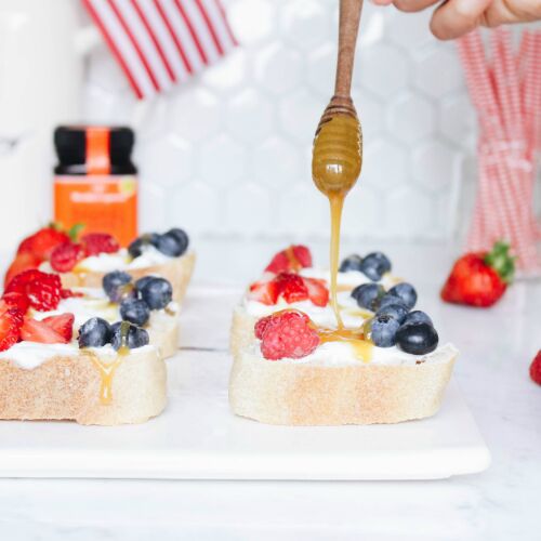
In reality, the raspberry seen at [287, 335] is 2.0 cm wide.
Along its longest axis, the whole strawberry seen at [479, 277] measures 4.7 cm.
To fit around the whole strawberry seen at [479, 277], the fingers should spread 3.2 cm.
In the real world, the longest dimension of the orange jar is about 7.5 cm.
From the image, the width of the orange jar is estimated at 5.1 cm.
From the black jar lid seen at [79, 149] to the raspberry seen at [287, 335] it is 32.4 cm.
